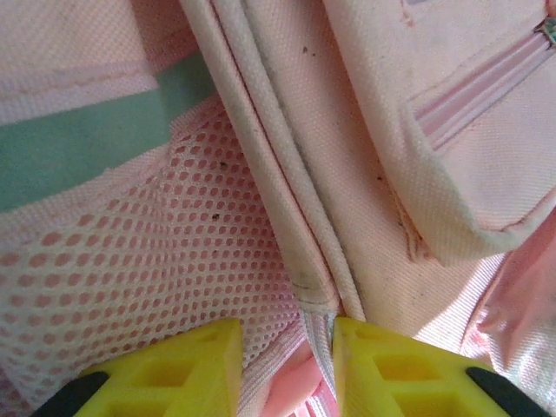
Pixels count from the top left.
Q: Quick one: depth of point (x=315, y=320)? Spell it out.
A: three inches
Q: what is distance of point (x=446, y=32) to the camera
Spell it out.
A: three inches
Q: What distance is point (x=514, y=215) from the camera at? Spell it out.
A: three inches
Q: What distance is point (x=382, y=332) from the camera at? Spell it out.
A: three inches
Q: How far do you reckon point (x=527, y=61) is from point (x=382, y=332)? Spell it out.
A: four inches
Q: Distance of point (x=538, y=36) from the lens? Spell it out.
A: four inches
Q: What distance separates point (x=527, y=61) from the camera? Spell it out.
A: four inches
